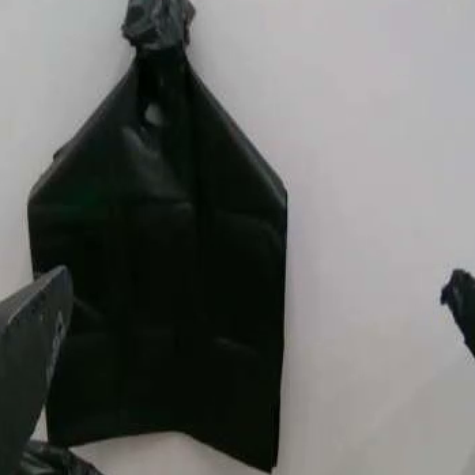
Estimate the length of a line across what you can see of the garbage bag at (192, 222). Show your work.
Actual size ≈ 28.7 cm
Endpoints: (28, 217), (286, 225)
Size in pixels = √((286 − 28)² + (225 − 217)²) = 258 px
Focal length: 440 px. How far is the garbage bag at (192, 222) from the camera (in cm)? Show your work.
Depth = focal length × actual size / size in pixels = 440 × 28.7 / 258 = 48.9 cm
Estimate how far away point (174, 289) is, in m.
0.524
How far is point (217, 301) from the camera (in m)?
0.515
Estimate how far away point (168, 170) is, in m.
0.496
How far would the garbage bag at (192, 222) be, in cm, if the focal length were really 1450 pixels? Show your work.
Depth = focal length × actual size / size in pixels = 1450 × 28.7 / 258 = 161.3 cm
